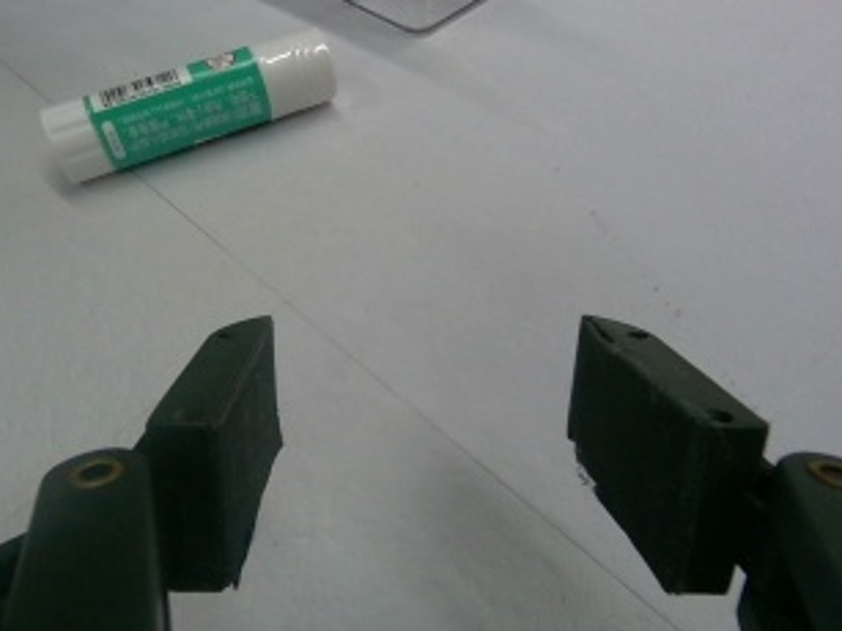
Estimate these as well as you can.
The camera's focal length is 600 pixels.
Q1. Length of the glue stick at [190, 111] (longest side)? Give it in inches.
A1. About 3.8 inches.

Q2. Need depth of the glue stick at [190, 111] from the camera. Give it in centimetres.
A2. About 19.5 centimetres.

